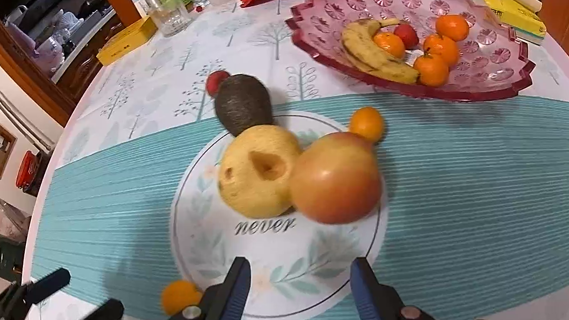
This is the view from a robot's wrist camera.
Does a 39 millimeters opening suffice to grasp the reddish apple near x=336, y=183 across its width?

no

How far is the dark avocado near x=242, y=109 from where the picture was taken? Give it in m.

0.214 meters

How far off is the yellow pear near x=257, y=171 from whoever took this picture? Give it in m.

0.175 meters

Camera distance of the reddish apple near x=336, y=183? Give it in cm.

14.8 centimeters

